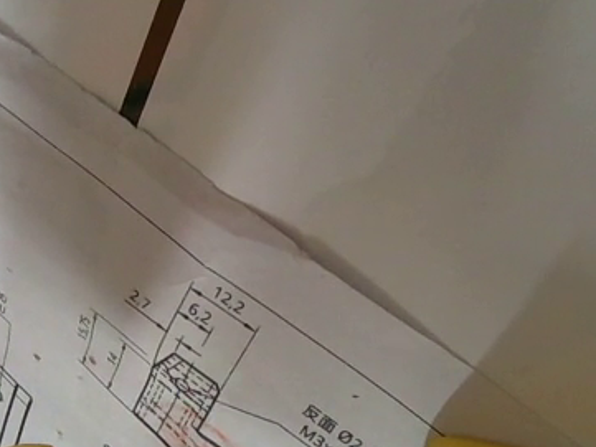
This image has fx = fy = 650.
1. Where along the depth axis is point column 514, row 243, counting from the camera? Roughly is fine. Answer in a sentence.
Point column 514, row 243 appears at a camera distance of 8 centimeters.
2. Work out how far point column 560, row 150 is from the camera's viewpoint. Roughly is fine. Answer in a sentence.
The photo places point column 560, row 150 at a depth of 7 centimeters.
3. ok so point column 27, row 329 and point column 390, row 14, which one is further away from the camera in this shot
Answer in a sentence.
Ranking point column 27, row 329 and point column 390, row 14 by depth, the farther comes out as point column 27, row 329.
